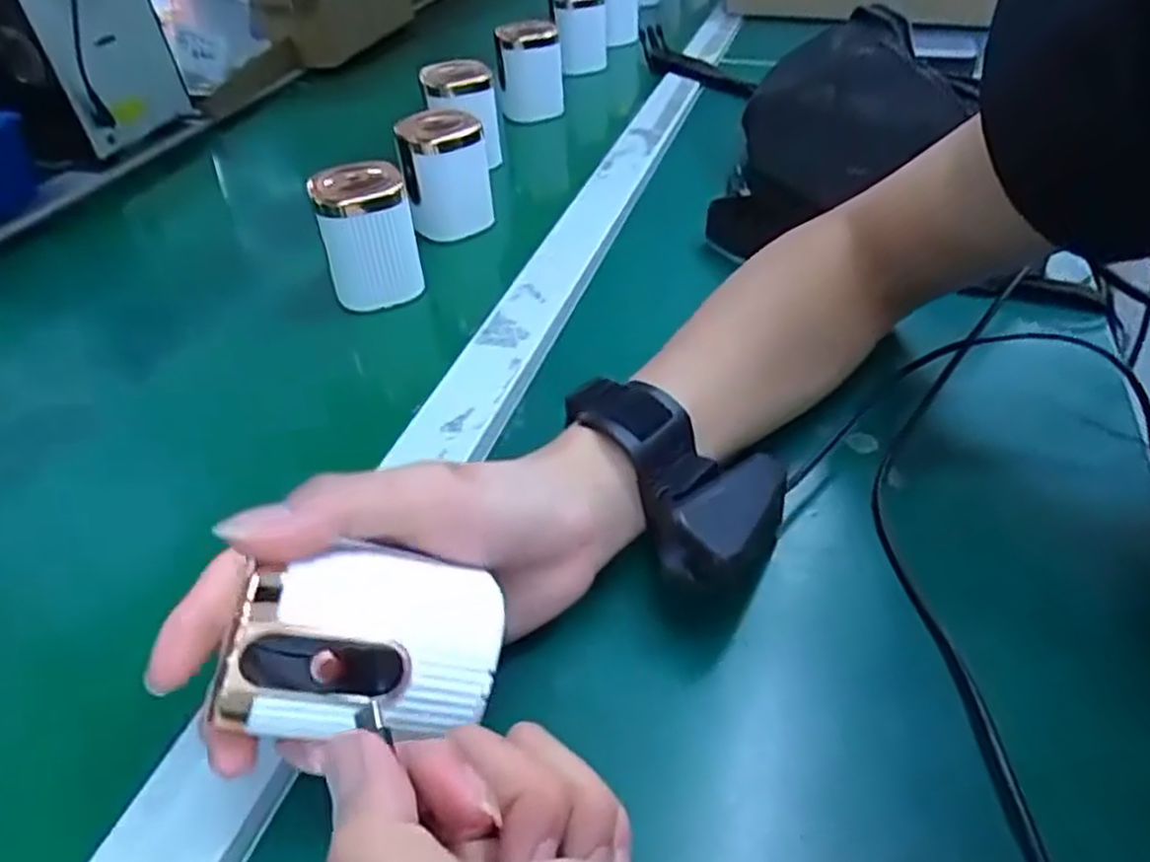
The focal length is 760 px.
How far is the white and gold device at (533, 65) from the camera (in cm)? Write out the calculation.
Endpoints: (526, 20), (536, 122)
True size ≈ 9.2 cm
Size in pixels = √((536 − 526)² + (122 − 20)²) = 102 px
Depth = focal length × true size / size in pixels = 760 × 9.2 / 102 = 68.5 cm
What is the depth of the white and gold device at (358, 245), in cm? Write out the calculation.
Endpoints: (349, 163), (385, 309)
True size ≈ 9.1 cm
Size in pixels = √((385 − 349)² + (309 − 163)²) = 150 px
Depth = focal length × true size / size in pixels = 760 × 9.1 / 150 = 46.1 cm
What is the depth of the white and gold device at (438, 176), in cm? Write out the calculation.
Endpoints: (434, 109), (458, 241)
True size ≈ 9.1 cm
Size in pixels = √((458 − 434)² + (241 − 109)²) = 134 px
Depth = focal length × true size / size in pixels = 760 × 9.1 / 134 = 51.6 cm
